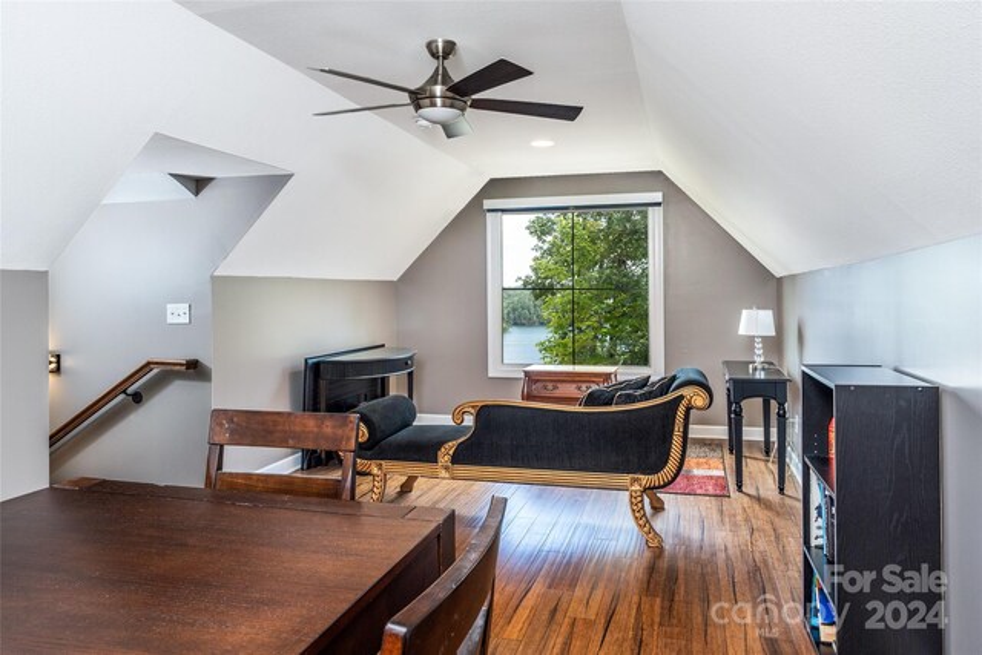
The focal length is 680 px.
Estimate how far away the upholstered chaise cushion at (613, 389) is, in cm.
360.5
